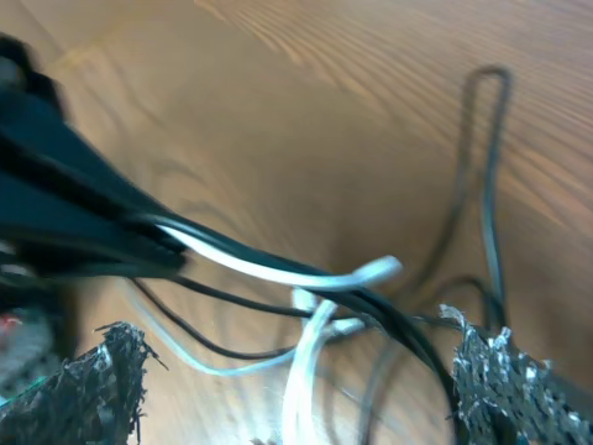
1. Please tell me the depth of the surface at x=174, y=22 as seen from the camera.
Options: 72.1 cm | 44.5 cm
72.1 cm
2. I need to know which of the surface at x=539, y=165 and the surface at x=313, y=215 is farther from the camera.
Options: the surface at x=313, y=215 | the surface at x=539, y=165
the surface at x=313, y=215
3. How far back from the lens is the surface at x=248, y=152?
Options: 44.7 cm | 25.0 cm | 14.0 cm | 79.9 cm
44.7 cm
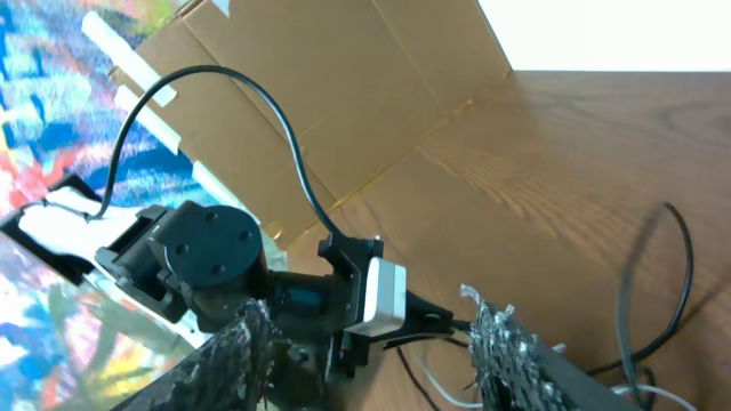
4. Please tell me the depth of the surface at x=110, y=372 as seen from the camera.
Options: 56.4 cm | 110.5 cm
110.5 cm
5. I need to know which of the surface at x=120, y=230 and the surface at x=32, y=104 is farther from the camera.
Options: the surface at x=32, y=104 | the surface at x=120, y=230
the surface at x=32, y=104
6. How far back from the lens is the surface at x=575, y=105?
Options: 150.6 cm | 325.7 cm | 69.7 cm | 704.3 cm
69.7 cm
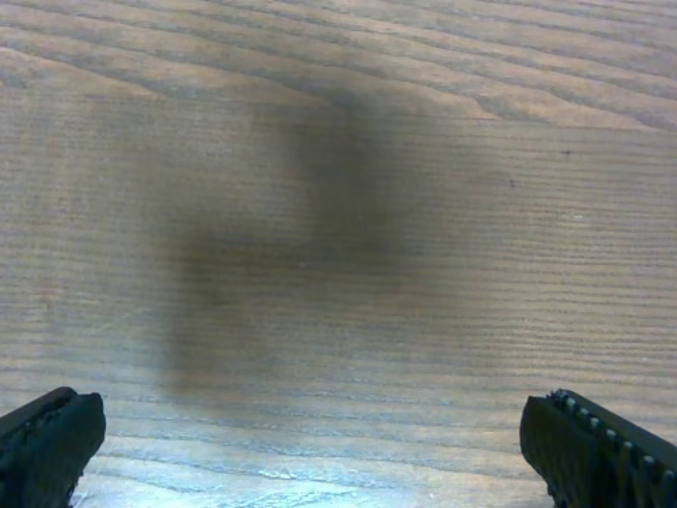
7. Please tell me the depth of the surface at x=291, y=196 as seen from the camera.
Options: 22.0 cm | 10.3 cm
22.0 cm
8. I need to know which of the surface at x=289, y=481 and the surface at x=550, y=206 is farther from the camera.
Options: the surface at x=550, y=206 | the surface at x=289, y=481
the surface at x=550, y=206
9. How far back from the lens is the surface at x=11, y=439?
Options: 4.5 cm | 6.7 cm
6.7 cm
